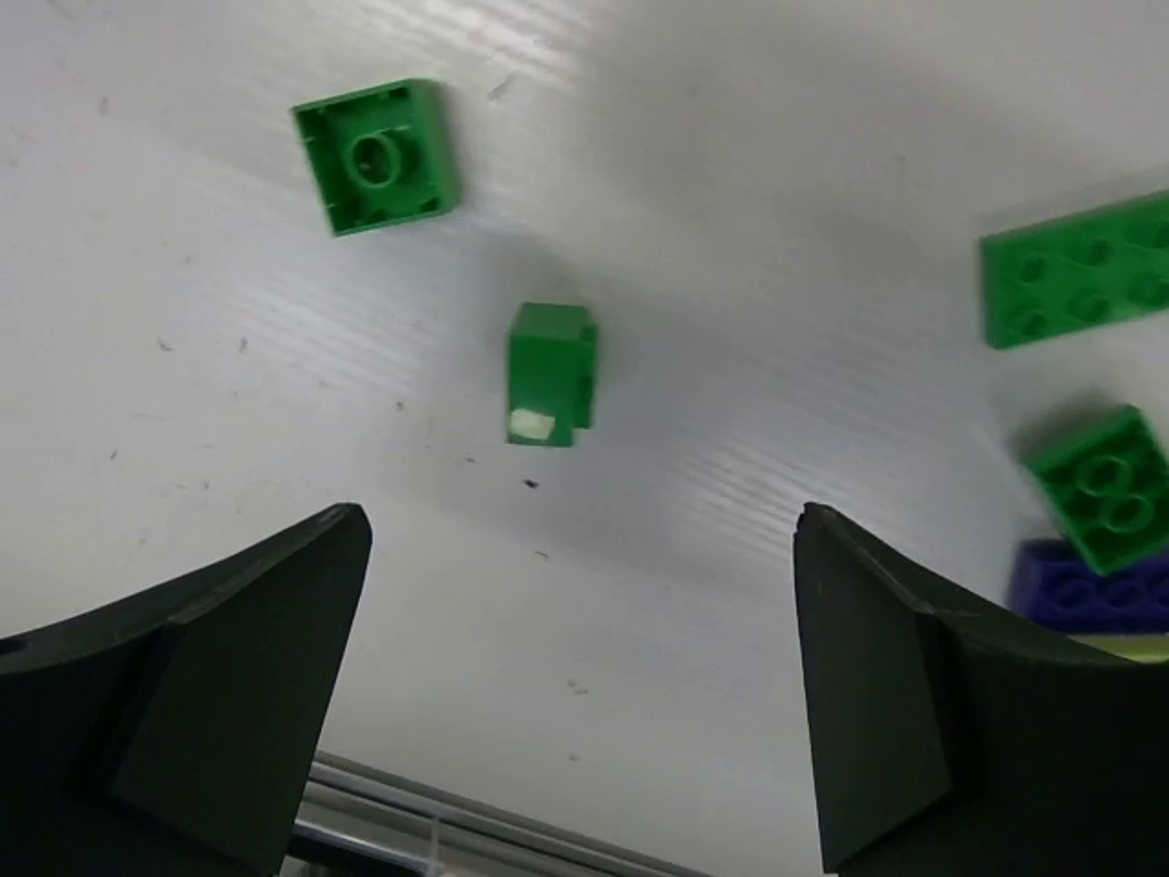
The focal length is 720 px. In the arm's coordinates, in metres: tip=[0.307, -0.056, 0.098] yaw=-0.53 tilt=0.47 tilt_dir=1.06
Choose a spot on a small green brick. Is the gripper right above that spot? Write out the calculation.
Small green brick: pixel (550, 375)
Where the gripper would land: (566, 428)
Error right in the image ≈ -0.004 m
Error up in the image ≈ 0.015 m
Image right, in the arm's axes = (cos(yaw), sin(yaw)) = (cos(-0.53), sin(-0.53)) = (0.863, -0.506)
Image up, in the arm's axes = (-sin(yaw), cos(yaw)) = (0.506, 0.863)
Move = error right × image right + error up × image up = -0.004 × (0.863, -0.506) + 0.015 × (0.506, 0.863) = (0.004, 0.015) m
New position = tip + move = (0.307, -0.056) + (0.004, 0.015) = (0.311, -0.041) m
Distance to move = √(0.004² + 0.015²) = 0.016 m
Lined up (within 0.02 m)? 0.016 < 0.02, so yes
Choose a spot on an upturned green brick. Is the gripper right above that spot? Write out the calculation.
Upturned green brick: pixel (375, 158)
Where the gripper would land: (566, 428)
Error right in the image ≈ -0.049 m
Error up in the image ≈ 0.068 m
Image right, in the arm's axes = (cos(yaw), sin(yaw)) = (cos(-0.53), sin(-0.53)) = (0.863, -0.506)
Image up, in the arm's axes = (-sin(yaw), cos(yaw)) = (0.506, 0.863)
Move = error right × image right + error up × image up = -0.049 × (0.863, -0.506) + 0.068 × (0.506, 0.863) = (-0.008, 0.083) m
New position = tip + move = (0.307, -0.056) + (-0.008, 0.083) = (0.299, 0.027) m
Distance to move = √((-0.008)² + 0.083²) = 0.083 m
Lined up (within 0.02 m)? 0.083 ≥ 0.02, so no
